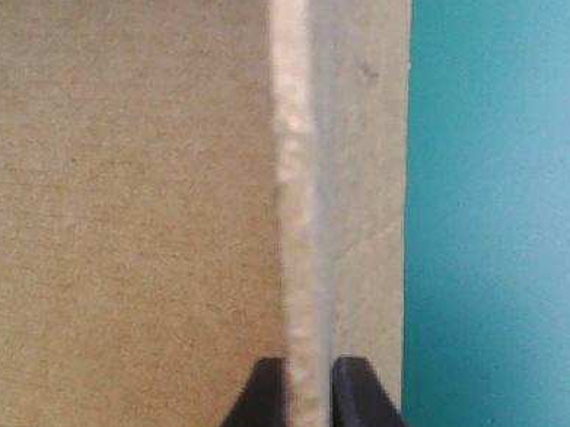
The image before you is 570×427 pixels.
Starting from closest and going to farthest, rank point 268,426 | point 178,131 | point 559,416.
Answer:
point 268,426
point 178,131
point 559,416

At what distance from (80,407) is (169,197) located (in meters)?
0.085

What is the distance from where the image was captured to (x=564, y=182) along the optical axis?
372 mm

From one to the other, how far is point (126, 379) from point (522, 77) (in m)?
0.275

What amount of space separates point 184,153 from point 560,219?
0.223m

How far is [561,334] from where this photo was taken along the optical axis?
1.135 feet

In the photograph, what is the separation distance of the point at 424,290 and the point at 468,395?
5.8 centimetres

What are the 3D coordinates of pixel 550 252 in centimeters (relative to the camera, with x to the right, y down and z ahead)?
(13.4, 2.0, 36.1)

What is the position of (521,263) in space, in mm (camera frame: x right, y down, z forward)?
(120, 25, 365)

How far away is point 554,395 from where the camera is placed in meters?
0.337

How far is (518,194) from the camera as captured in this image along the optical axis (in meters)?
0.378

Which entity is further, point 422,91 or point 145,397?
point 422,91

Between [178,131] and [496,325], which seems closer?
[178,131]

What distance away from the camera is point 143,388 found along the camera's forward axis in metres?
0.246

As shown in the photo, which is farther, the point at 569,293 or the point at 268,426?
the point at 569,293

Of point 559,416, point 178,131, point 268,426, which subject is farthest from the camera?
point 559,416

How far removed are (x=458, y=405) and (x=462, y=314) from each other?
0.046 meters

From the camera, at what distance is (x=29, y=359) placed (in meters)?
0.261

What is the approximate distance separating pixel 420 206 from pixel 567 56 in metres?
0.116

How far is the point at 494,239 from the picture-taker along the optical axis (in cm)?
37.4

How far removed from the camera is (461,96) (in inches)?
16.17

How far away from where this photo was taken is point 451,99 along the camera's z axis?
1.352ft

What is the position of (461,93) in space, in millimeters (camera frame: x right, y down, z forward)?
(101, -68, 411)
